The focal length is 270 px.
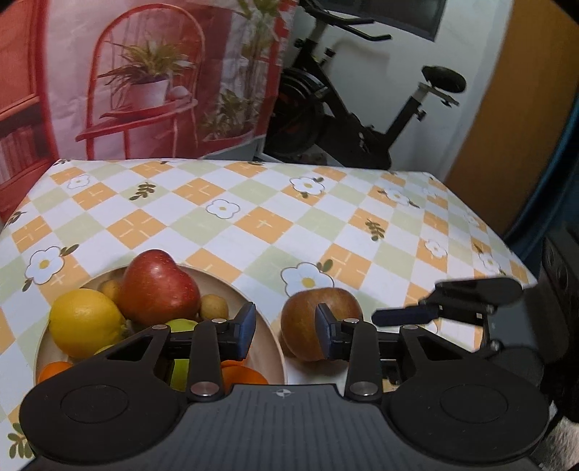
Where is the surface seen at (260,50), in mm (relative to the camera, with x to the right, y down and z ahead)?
(-99, -807, 913)

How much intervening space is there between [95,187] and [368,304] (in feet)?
1.286

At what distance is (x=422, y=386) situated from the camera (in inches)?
2.18

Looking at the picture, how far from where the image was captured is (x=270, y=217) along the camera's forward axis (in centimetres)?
34.1

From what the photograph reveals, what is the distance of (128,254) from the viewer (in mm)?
248

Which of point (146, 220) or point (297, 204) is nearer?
point (146, 220)

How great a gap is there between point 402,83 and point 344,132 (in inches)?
18.41

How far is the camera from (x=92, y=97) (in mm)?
478

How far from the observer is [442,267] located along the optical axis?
34.0cm

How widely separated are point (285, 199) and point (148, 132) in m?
0.607

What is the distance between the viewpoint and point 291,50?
3.644 ft

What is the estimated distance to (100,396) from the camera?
0.156 feet

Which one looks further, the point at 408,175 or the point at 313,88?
the point at 313,88

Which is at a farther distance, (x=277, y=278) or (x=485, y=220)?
(x=485, y=220)

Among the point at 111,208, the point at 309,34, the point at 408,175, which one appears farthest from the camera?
the point at 309,34

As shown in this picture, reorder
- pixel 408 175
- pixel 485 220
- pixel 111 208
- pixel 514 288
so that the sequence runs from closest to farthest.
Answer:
1. pixel 514 288
2. pixel 111 208
3. pixel 408 175
4. pixel 485 220

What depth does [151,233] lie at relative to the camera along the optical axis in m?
0.278

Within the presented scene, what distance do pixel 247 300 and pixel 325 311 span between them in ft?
0.299

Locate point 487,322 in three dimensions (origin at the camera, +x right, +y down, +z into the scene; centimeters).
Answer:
(15.1, 5.7, 15.3)

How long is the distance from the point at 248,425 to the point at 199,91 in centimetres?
98.7

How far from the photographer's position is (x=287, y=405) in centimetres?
5.5

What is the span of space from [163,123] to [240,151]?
50.8 centimetres

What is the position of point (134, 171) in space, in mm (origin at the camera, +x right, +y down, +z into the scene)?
(-233, -114, 364)
